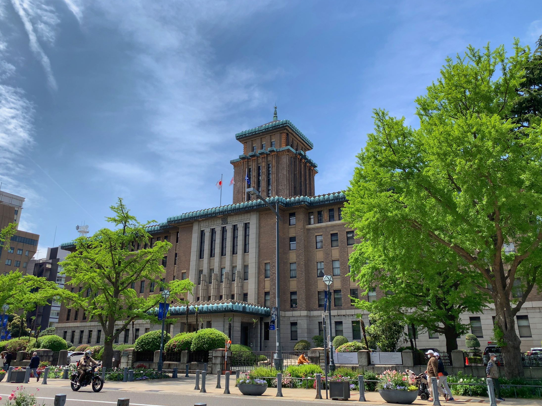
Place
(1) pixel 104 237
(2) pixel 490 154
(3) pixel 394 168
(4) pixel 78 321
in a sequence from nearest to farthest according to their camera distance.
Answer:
(2) pixel 490 154 < (3) pixel 394 168 < (1) pixel 104 237 < (4) pixel 78 321

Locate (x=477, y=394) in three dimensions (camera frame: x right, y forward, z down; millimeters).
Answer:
(8623, 15756, 7982)

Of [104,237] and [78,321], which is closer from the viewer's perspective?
[104,237]

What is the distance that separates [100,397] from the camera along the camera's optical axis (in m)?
15.3

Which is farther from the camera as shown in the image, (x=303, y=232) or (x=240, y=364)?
(x=303, y=232)

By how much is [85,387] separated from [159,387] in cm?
381

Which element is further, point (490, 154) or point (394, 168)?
point (394, 168)

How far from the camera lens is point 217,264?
1982 inches

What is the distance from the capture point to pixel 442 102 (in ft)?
64.1

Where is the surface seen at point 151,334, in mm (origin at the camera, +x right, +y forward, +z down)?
(-9757, 30956, 10678)

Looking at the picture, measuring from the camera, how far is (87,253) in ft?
91.2

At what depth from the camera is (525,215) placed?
49.3ft

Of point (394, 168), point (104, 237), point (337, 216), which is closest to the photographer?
point (394, 168)

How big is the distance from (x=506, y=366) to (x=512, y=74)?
538 inches

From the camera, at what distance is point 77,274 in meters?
27.3

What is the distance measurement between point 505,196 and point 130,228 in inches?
986

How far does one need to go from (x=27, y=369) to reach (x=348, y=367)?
18649 millimetres

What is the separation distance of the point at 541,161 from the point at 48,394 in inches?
888

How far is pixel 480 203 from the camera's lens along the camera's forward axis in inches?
620

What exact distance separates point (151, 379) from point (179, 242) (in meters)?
31.6

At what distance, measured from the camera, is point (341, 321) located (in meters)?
43.5

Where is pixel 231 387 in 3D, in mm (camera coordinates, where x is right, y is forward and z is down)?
(-2052, 19925, 9722)

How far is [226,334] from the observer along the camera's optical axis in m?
37.9
